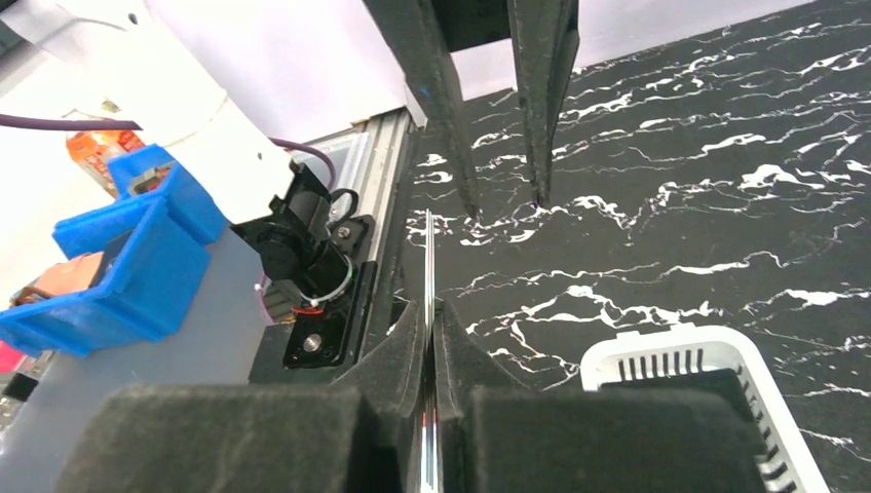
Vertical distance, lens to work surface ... 0.342 m
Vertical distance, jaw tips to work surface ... 0.225 m
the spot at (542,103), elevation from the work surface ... 0.257 m
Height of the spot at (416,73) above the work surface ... 0.276 m
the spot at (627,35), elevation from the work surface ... 0.021 m
